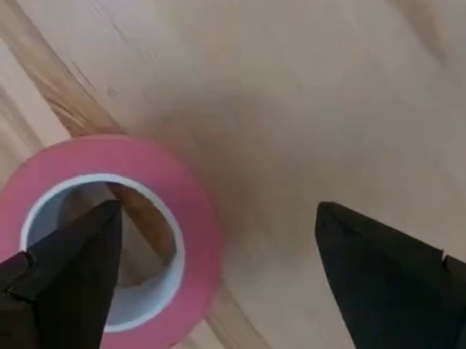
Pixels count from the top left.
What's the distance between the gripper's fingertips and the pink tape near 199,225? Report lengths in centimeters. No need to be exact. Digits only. 1
